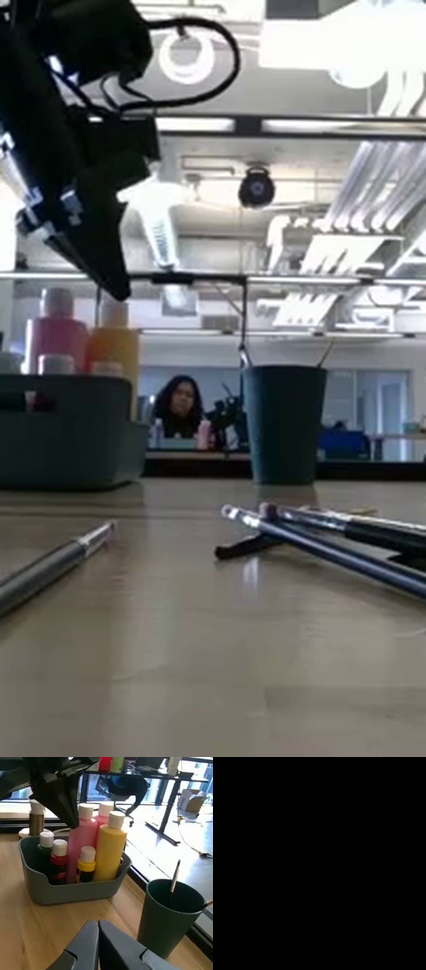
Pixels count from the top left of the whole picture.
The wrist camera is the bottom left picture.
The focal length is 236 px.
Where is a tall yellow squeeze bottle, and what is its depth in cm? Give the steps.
Pixel: (110, 847)
Endpoints: (105, 879), (116, 811)
Size in pixels = sqrt((116 - 105)**2 + (879 - 811)**2) = 69 px
True size ~ 12.7 cm
Depth = focal length * true size / size in pixels = 236 * 12.7 / 69 = 43.4 cm
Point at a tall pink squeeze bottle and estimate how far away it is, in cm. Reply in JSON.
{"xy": [83, 843], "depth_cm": 43.6}
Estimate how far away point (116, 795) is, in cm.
275.6
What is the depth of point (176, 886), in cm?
35.6
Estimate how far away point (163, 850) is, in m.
2.824
